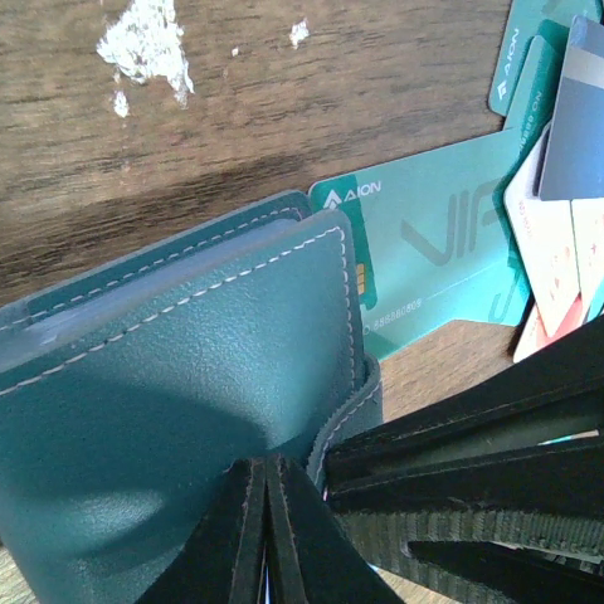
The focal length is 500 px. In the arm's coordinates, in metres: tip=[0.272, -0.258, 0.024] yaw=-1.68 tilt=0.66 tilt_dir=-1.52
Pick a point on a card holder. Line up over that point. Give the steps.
Card holder: pixel (170, 365)
Going straight down, the gripper lands at: (215, 442)
Offset right in the picture ~ -0.017 m
Offset up in the picture ~ 0.030 m
Picture right, in the arm's axes = (cos(yaw), sin(yaw)) = (cos(-1.68), sin(-1.68)) = (-0.109, -0.994)
Picture up, in the arm's axes = (-sin(yaw), cos(yaw)) = (0.994, -0.109)
Move = offset right * picture right + offset up * picture up = -0.017 * (-0.109, -0.994) + 0.030 * (0.994, -0.109) = (0.032, 0.014) m
Goal = tip + move = (0.272, -0.258) + (0.032, 0.014) = (0.304, -0.244) m
Distance to move = sqrt(0.032**2 + 0.014**2) = 0.035 m
Already lined up (within 0.02 m)? 0.035 >= 0.02, so no
